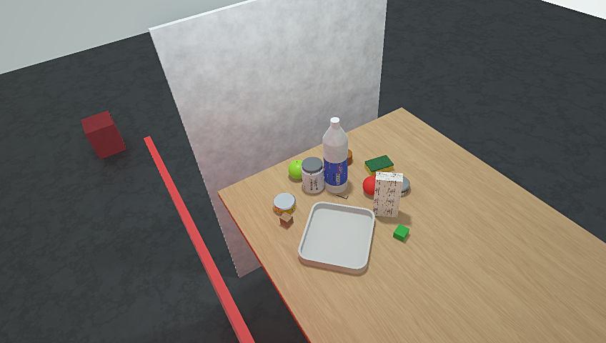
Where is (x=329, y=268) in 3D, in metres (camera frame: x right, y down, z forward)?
(0.085, 0.308, 1.196)

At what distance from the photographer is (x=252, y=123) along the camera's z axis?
5.269ft

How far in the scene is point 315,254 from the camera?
123.7cm

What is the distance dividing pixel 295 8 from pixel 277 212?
0.762m

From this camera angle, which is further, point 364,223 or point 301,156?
point 301,156

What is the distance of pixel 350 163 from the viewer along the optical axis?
5.024ft

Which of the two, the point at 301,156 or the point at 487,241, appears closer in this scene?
the point at 487,241

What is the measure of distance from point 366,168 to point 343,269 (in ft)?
1.532

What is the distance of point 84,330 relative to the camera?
2.053 metres

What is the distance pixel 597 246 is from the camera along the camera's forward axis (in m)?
1.189

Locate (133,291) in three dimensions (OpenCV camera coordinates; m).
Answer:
(-0.995, 0.702, 2.205)

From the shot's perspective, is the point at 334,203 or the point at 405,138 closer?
the point at 334,203

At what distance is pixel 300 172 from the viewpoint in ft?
4.770

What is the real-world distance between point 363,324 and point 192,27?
3.512 ft

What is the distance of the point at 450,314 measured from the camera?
106.6 centimetres

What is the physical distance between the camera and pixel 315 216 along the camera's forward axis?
135.4 cm

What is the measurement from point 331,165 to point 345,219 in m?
0.196

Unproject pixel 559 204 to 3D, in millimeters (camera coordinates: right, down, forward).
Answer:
(1663, 211, 2440)

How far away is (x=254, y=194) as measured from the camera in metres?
1.458

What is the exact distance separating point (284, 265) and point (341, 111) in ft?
2.989

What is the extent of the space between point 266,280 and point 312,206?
39.87 inches
